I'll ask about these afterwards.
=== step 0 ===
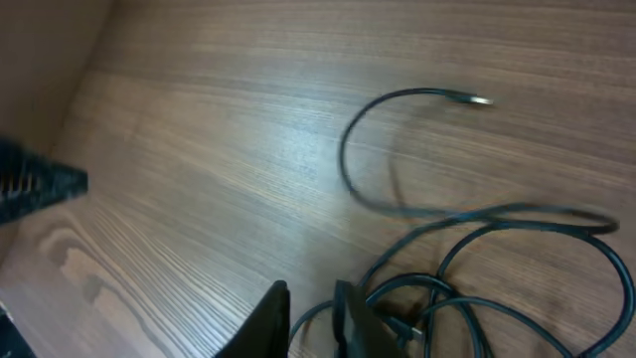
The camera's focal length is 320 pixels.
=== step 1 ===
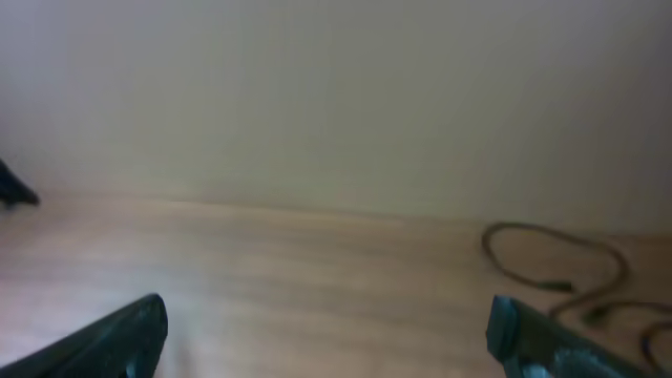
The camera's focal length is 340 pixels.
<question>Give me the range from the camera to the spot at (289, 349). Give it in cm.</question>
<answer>Roughly 44.7 centimetres</answer>
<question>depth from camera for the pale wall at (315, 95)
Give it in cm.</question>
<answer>Roughly 56.3 centimetres</answer>
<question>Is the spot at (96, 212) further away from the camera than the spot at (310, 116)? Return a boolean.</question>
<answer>True</answer>
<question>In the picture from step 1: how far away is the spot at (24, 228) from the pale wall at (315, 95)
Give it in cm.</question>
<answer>Roughly 67.7 centimetres</answer>
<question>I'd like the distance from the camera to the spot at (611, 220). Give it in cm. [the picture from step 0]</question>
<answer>Roughly 25.9 centimetres</answer>
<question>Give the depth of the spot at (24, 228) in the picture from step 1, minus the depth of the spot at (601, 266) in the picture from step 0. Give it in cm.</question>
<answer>45.1 centimetres</answer>
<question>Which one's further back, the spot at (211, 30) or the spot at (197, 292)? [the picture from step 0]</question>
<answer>The spot at (211, 30)</answer>
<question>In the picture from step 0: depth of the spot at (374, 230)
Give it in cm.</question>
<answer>Roughly 34.2 centimetres</answer>
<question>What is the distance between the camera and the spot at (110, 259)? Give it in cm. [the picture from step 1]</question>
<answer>Roughly 61.0 centimetres</answer>
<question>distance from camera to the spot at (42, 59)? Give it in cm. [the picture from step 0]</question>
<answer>Roughly 62.5 centimetres</answer>
